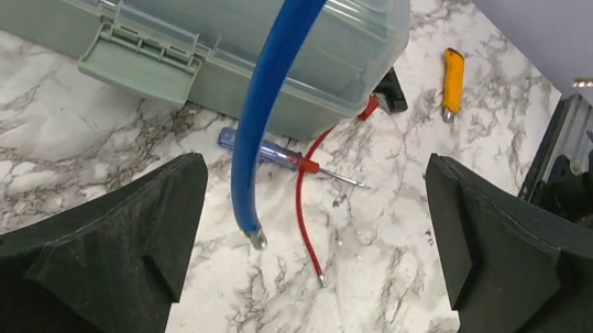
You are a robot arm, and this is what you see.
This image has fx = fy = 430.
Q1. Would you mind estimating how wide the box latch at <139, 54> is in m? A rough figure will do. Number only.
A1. 0.09

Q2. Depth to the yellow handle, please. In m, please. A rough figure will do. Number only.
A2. 0.73

